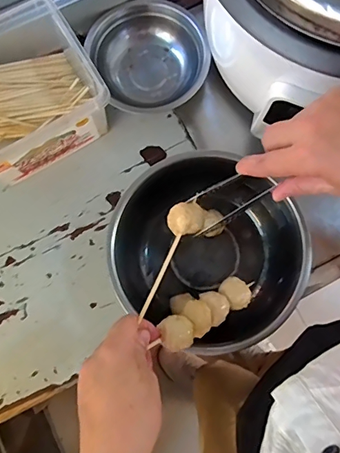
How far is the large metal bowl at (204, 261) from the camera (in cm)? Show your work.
Endpoints: (107, 255), (312, 255)
Actual span ≈ 24.6 cm
Span in the image = 312 - 107 = 205 px
Focal length ≈ 440 px
Depth = focal length × actual span / span in the image = 440 × 24.6 / 205 = 52.8 cm
